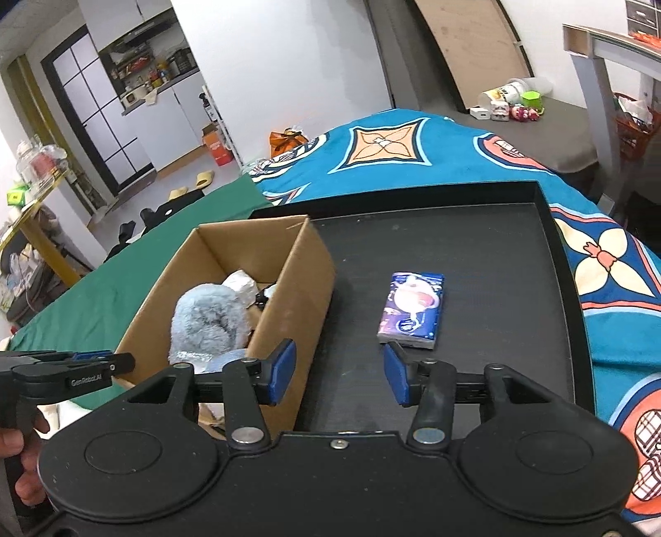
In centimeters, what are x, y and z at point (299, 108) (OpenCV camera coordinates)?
(-20.9, -85.6, 143.9)

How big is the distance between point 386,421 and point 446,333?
0.097 meters

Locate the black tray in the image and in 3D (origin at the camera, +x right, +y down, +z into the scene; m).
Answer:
(474, 231), at (0.159, -0.048, 0.335)

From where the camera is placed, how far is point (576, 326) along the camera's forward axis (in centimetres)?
20.9

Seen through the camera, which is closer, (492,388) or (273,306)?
(492,388)

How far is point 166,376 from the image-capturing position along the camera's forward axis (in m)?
0.080

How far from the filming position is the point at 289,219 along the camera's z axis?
0.289 metres

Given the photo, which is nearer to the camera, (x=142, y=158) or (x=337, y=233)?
(x=337, y=233)

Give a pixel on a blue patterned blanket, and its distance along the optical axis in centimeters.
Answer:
(413, 165), 48.3 centimeters

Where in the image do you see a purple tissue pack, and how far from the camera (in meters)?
(412,308), 0.272 meters

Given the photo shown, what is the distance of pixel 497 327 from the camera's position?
253 mm

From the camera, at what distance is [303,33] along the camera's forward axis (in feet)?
3.891

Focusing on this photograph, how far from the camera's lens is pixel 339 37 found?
1.261 meters

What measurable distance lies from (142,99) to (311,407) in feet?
9.144

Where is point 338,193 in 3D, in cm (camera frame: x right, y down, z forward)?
(-0.1, -12.7, 48.9)

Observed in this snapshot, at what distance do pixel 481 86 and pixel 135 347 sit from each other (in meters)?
0.897

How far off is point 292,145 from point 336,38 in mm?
654

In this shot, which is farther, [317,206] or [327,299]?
[317,206]

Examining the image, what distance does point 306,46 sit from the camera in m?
1.238

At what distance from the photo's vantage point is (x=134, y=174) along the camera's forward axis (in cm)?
264.7
